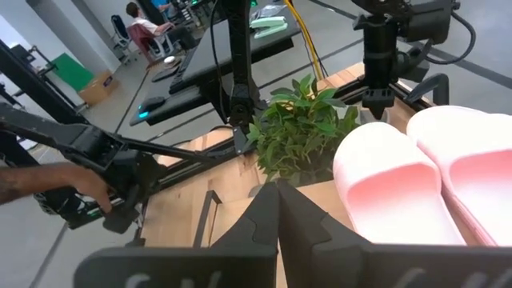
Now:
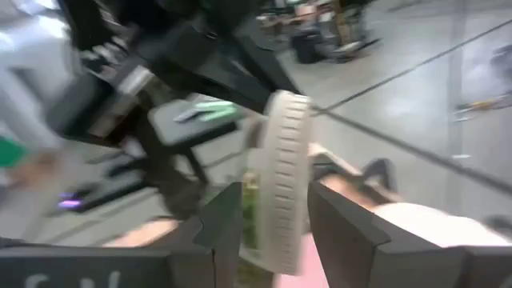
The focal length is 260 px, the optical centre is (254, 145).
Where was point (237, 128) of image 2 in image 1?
[292, 44]
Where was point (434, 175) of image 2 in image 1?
[506, 103]
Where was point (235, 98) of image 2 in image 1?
moved
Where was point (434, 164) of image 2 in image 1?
[510, 90]
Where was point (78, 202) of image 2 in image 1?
[151, 114]
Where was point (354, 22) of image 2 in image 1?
out of view
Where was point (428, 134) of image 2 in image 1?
out of view
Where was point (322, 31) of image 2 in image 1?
out of view
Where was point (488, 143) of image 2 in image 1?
out of view
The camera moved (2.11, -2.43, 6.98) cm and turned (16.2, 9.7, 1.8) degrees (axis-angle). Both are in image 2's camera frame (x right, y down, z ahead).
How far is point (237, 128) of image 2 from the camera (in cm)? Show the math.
Same point in image 1: (292, 44)
Lens distortion: small
With the camera's turn undone = (292, 44) rotated by (-16.2, -9.7, -1.8) degrees = (245, 122)
Disparity in x = 245 − 237 = 8 px, too small to triangulate
Estimated depth ≈ 88.6 cm
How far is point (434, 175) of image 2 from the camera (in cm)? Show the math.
Same point in image 1: (506, 103)
Lens distortion: small
With the camera's turn undone = (506, 103) rotated by (-16.2, -9.7, -1.8) degrees = (430, 172)
Disparity in x = 430 − 434 = -4 px, too small to triangulate
Estimated depth ≈ 166.0 cm
